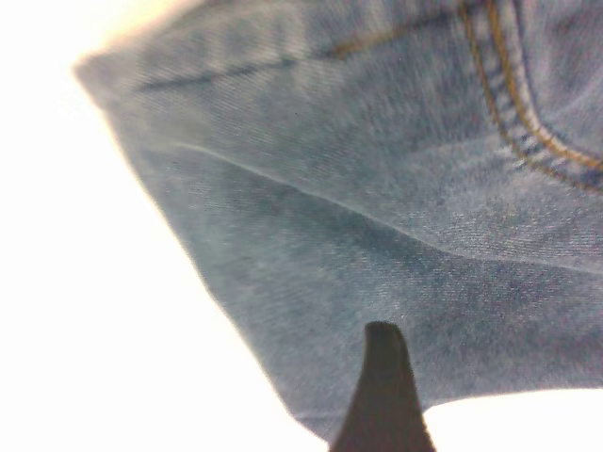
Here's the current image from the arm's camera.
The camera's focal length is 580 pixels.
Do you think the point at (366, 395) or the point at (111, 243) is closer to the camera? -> The point at (366, 395)
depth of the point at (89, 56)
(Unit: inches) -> ~8.5 in
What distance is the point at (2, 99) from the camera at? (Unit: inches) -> ~8.8 in
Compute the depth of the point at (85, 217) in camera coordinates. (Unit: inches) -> ~9.3 in
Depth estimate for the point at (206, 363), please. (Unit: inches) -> ~9.9 in
